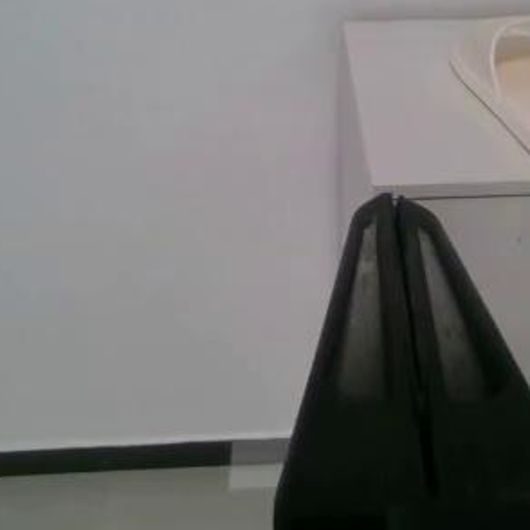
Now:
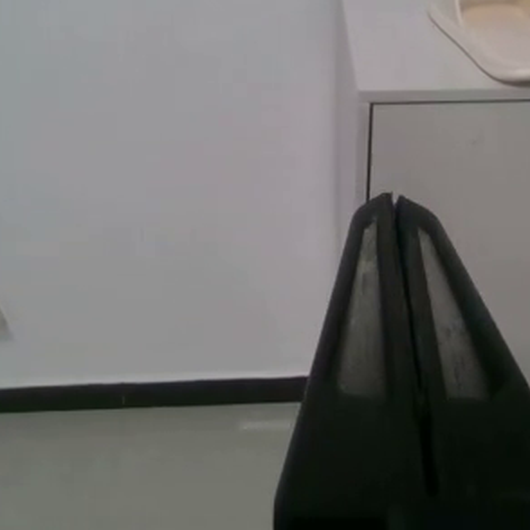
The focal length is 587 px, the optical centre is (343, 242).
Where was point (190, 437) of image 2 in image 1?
[176, 506]
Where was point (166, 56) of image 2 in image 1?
[141, 104]
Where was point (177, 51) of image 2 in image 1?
[153, 98]
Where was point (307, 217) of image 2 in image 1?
[305, 276]
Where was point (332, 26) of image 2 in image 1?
[335, 69]
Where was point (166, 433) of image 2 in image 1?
[150, 502]
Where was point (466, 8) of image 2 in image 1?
[500, 64]
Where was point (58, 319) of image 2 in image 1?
[27, 385]
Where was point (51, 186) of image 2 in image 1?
[12, 246]
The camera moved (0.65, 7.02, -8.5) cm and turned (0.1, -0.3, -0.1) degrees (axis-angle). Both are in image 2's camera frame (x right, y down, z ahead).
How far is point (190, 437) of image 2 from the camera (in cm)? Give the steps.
In image 1: (176, 506)
Lens distortion: small
With the camera's turn undone = (176, 506) rotated by (-0.1, 0.3, 0.1) degrees = (179, 507)
Disparity in y = 507 − 437 = 70 px
Pixels from centre = 507 − 242 = 265 px
Depth = (focal length × move down − pixels from centre × move ahead) / disparity = (587 × 7.02 − 265 × (-8.5)) / 70 = (4120.74 − (-2252.5)) / 70 = 6373.24 / 70 = 91.0 cm
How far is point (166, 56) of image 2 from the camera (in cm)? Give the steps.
In image 1: (141, 104)
Lens distortion: small
With the camera's turn undone = (141, 104) rotated by (-0.1, 0.3, 0.1) degrees = (145, 105)
Disparity in y = 105 − 56 = 49 px
Pixels from centre = 105 − 242 = -137 px
Depth = (focal length × move down − pixels from centre × move ahead) / disparity = (587 × 7.02 − (-137) × (-8.5)) / 49 = (4120.74 − 1164.5) / 49 = 2956.24 / 49 = 60.3 cm
